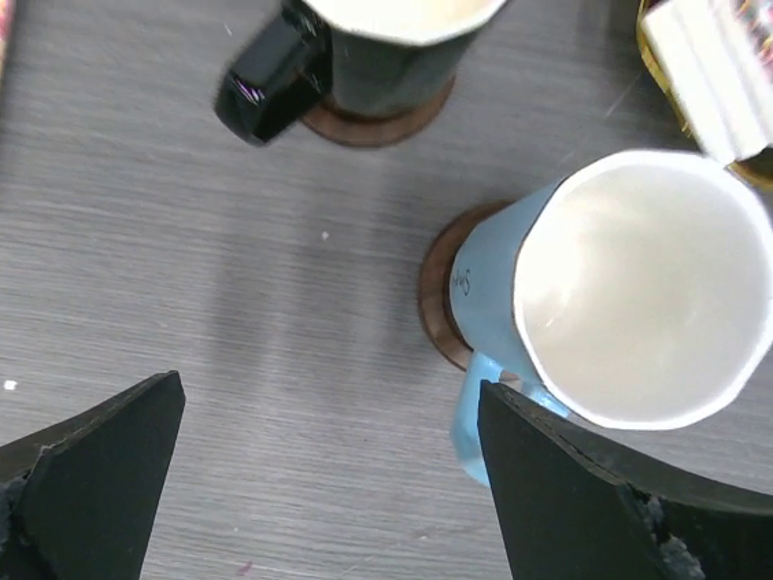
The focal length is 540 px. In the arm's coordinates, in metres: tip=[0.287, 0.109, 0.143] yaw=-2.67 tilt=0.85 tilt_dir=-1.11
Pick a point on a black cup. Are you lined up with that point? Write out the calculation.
Black cup: at (302, 61)
Where the gripper would land, going straight down: (326, 358)
Offset right in the picture ≈ -0.008 m
Offset up in the picture ≈ 0.098 m
Picture right, in the arm's axes = (cos(yaw), sin(yaw)) = (cos(-2.67), sin(-2.67)) = (-0.891, -0.454)
Picture up, in the arm's axes = (-sin(yaw), cos(yaw)) = (0.454, -0.891)
Move = offset right × picture right + offset up × picture up = -0.008 × (-0.891, -0.454) + 0.098 × (0.454, -0.891) = (0.052, -0.084) m
Goal = tip + move = (0.287, 0.109) + (0.052, -0.084) = (0.339, 0.025) m
Distance to move = √(0.052² + (-0.084)²) = 0.099 m
Lined up (within 0.02 m)? 0.099 ≥ 0.02, so no
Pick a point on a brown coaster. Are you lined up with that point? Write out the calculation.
Brown coaster: at (344, 129)
Where the gripper would land, going straight down: (326, 358)
Offset right in the picture ≈ 0.008 m
Offset up in the picture ≈ 0.110 m
Picture right, in the arm's axes = (cos(yaw), sin(yaw)) = (cos(-2.67), sin(-2.67)) = (-0.891, -0.454)
Picture up, in the arm's axes = (-sin(yaw), cos(yaw)) = (0.454, -0.891)
Move = offset right × picture right + offset up × picture up = 0.008 × (-0.891, -0.454) + 0.110 × (0.454, -0.891) = (0.043, -0.102) m
Goal = tip + move = (0.287, 0.109) + (0.043, -0.102) = (0.330, 0.007) m
Distance to move = √(0.043² + (-0.102)²) = 0.111 m
Lined up (within 0.02 m)? 0.111 ≥ 0.02, so no
